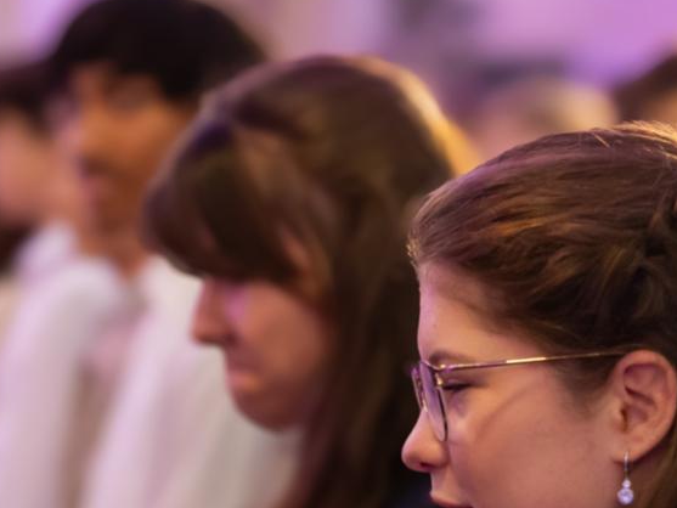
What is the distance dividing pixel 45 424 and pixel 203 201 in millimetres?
1448

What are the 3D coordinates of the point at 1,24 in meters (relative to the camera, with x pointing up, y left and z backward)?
(1.60, 2.35, -16.23)

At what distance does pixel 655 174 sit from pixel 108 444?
190 centimetres

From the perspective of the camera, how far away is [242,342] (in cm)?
256

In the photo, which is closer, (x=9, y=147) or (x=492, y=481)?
(x=492, y=481)

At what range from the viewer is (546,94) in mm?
6135

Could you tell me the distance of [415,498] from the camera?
7.89 feet

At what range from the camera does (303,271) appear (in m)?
2.54

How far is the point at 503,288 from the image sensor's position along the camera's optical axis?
1.68m

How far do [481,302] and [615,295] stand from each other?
0.10 meters

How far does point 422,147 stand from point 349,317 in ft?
0.79

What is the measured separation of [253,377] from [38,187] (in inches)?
96.4

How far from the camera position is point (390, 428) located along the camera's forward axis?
2482 mm

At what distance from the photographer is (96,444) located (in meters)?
4.01

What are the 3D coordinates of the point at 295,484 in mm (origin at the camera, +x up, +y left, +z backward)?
(-248, 46, -2504)

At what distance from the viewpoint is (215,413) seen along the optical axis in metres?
3.16

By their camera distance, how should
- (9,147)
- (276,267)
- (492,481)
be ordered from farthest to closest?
(9,147) → (276,267) → (492,481)

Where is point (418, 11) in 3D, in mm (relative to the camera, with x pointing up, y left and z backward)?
(1647, -538, -16035)

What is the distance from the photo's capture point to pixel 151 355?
3425mm

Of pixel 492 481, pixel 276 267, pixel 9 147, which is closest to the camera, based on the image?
pixel 492 481

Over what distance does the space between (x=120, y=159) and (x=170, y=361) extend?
23.6 inches
